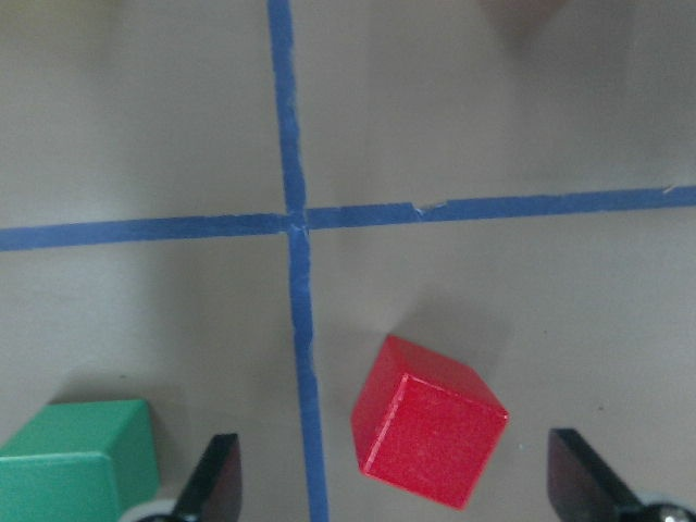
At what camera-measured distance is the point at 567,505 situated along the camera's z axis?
0.132m

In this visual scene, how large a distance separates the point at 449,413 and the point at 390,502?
9.1cm

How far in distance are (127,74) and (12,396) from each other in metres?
0.161

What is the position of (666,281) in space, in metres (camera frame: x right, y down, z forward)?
(0.160, 0.009, 0.255)

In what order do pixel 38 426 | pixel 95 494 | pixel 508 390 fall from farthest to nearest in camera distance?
1. pixel 508 390
2. pixel 38 426
3. pixel 95 494

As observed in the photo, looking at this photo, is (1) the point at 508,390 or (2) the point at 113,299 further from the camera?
(1) the point at 508,390

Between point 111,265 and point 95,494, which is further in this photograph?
point 111,265

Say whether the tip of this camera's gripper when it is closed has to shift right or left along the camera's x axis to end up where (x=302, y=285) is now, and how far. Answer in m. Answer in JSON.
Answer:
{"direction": "left", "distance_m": 0.035}

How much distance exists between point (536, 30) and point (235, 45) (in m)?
0.133

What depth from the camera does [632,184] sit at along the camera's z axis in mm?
244

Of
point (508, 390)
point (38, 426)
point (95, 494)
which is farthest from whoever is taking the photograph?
point (508, 390)

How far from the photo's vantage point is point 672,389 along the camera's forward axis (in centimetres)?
26.8

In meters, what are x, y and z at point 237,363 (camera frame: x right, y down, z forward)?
(-0.055, 0.049, 0.246)

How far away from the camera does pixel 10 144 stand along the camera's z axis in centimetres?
21.8

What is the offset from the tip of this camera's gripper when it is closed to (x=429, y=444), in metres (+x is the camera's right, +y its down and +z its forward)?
(0.020, 0.019, 0.051)

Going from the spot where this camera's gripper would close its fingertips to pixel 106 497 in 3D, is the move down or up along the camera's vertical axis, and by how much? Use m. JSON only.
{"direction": "down", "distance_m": 0.036}

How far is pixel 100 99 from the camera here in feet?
0.712

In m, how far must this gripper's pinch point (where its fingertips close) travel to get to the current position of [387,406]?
0.048

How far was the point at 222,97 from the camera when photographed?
0.724 feet

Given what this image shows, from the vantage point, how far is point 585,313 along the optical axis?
255mm

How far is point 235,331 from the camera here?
24.3 cm

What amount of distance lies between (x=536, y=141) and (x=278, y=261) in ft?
0.436

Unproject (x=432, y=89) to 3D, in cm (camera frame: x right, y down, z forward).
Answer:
(3.7, -7.8, 22.7)

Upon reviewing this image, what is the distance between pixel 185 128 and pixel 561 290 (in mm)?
195

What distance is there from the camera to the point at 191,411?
0.249 metres

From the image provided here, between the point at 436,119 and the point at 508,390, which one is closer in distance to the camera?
the point at 436,119

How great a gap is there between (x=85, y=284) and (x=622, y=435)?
0.284 meters
